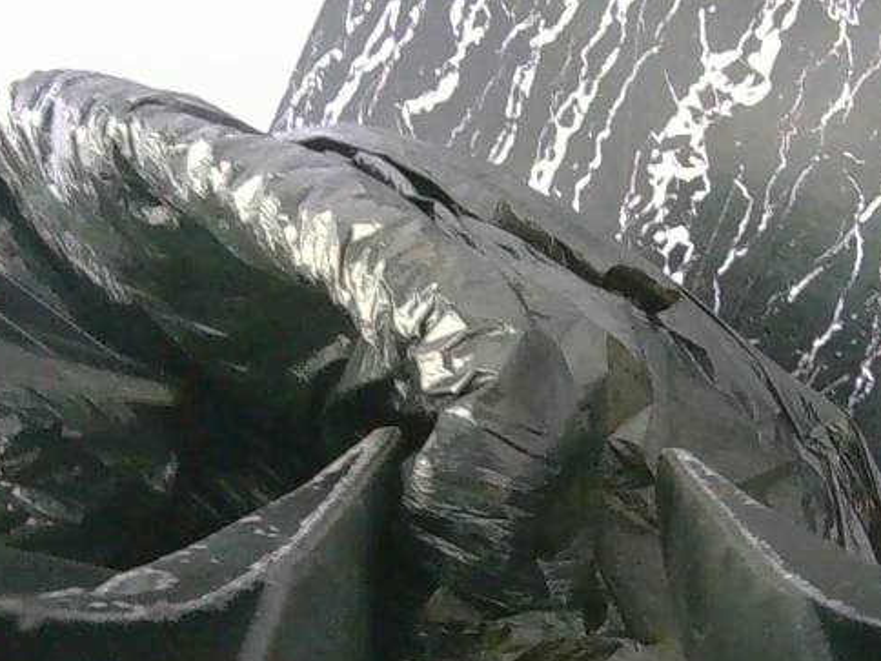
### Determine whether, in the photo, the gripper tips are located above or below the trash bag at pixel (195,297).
below

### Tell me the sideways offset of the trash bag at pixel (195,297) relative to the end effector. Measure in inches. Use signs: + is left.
4.7

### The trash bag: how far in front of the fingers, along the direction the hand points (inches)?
3.9

